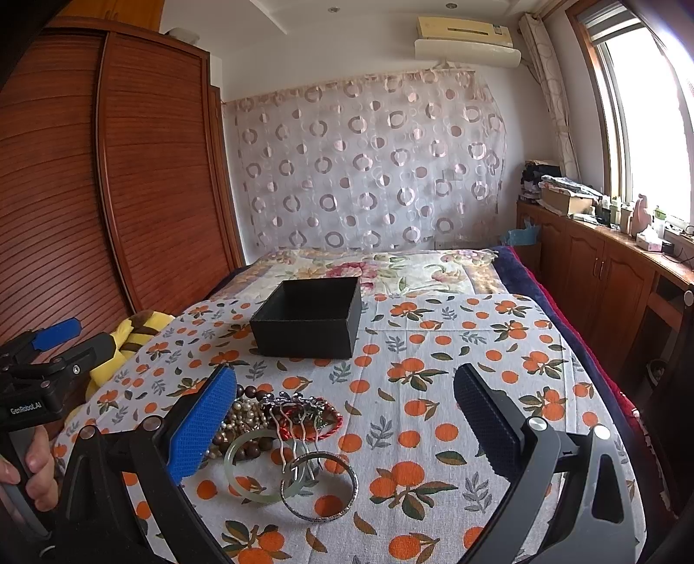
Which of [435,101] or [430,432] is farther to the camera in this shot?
[435,101]

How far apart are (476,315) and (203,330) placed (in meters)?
0.458

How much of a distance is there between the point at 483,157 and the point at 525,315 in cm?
196.1

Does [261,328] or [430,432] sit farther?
[261,328]

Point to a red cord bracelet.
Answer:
[332,423]

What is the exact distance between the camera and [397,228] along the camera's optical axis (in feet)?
7.087

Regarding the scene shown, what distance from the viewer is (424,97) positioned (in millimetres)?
1626

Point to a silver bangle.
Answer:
(319, 486)

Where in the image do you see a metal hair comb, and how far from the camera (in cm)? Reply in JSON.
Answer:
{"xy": [286, 400], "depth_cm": 24.7}

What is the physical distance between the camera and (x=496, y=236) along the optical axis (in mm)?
1977

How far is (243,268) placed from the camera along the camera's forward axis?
147.0cm

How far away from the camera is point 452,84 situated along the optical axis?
1.520 m

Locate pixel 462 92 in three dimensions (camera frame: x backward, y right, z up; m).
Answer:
(-1.531, 0.932, 1.600)

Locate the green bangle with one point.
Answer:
(250, 471)

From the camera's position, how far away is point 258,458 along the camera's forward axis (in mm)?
202

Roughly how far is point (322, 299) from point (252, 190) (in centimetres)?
216.7

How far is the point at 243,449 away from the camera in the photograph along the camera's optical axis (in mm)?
200

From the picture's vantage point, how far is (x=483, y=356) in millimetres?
288

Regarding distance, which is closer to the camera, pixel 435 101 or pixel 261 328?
pixel 261 328

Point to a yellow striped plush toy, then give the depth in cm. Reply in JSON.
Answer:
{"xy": [130, 334], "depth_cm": 53.9}

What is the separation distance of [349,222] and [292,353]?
1989 mm

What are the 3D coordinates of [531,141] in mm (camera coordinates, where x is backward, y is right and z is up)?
(-1568, 1568, 1272)
